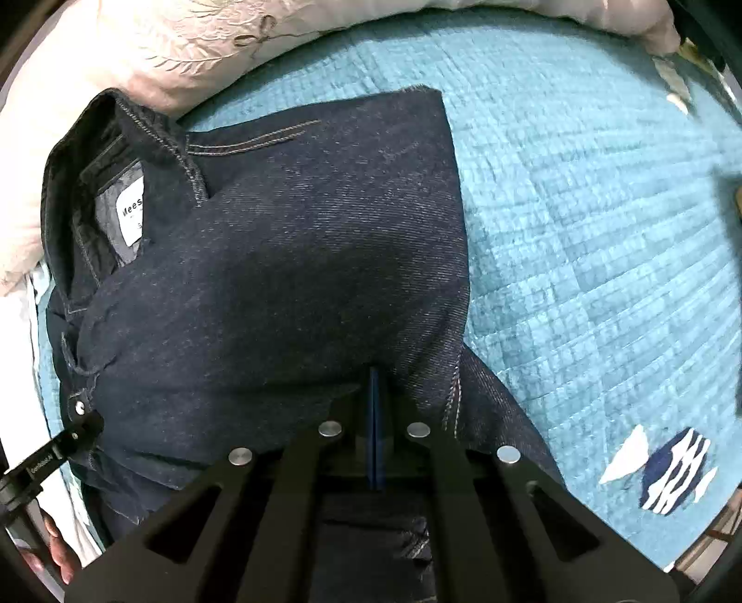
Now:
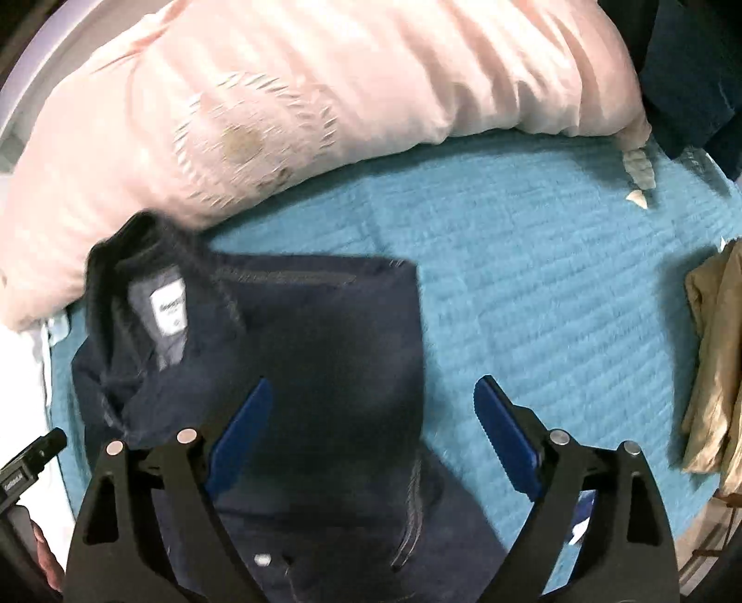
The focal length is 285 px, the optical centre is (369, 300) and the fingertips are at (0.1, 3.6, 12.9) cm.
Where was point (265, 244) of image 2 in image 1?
[246, 118]
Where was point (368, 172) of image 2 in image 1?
[370, 37]
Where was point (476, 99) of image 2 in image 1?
out of view
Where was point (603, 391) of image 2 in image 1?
[685, 297]
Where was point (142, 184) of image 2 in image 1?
[103, 68]
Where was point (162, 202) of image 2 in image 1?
[124, 83]
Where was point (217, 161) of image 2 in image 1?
[185, 16]
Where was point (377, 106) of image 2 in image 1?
out of view
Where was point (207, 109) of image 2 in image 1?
out of view
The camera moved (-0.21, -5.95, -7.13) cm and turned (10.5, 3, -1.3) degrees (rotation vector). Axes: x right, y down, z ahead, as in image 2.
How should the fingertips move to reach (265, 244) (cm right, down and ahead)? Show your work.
Same point in image 1: (246, 118)
Lens distortion: too large to triangulate
Estimated depth ~ 26.6 cm
Right of the camera ~ -10.5 cm
Down from the camera ~ -5.6 cm
Offset = (right, down, depth) - fingertips = (-10.5, -5.6, 26.6) - (0.1, 3.6, 12.9) = (-10.6, -9.2, 13.7) cm
Between the fingers? no
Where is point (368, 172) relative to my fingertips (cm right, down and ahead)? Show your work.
Same point in image 1: (370, 37)
Lens distortion: too large to triangulate
Estimated depth ~ 27.7 cm
Right of the camera ~ -0.2 cm
Down from the camera ~ -13.4 cm
Offset = (right, down, depth) - fingertips = (-0.2, -13.4, 27.7) - (0.1, 3.6, 12.9) = (-0.3, -17.0, 14.8) cm
Between the fingers? no
